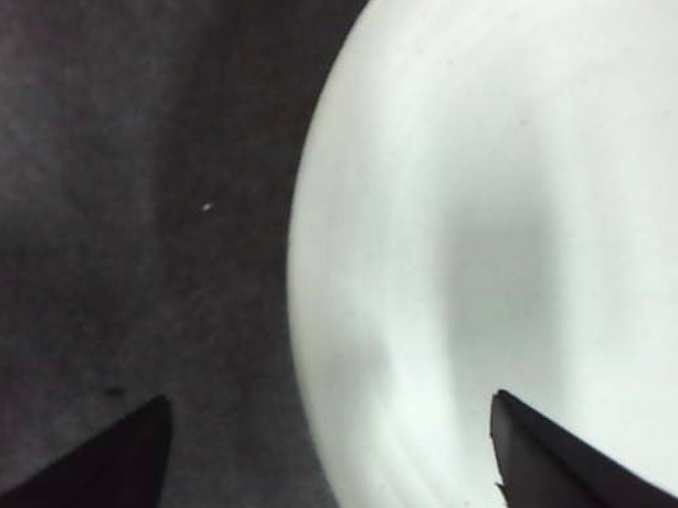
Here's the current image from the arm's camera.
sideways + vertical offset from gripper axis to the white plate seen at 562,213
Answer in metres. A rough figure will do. Shift 0.06m to the right and 0.03m up.
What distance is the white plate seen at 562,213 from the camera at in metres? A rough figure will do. Its depth is about 0.15m.
